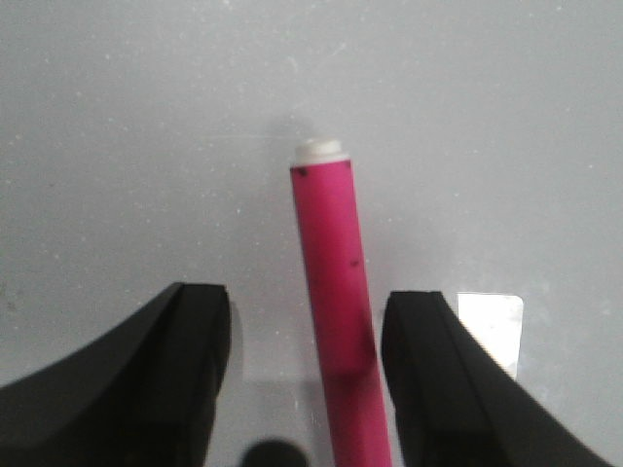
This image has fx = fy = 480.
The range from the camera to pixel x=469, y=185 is five inches.
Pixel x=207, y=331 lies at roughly four inches from the camera.
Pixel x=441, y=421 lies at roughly three inches from the camera.
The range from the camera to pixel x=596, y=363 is six inches.
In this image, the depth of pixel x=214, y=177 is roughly five inches.
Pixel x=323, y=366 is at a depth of five inches.
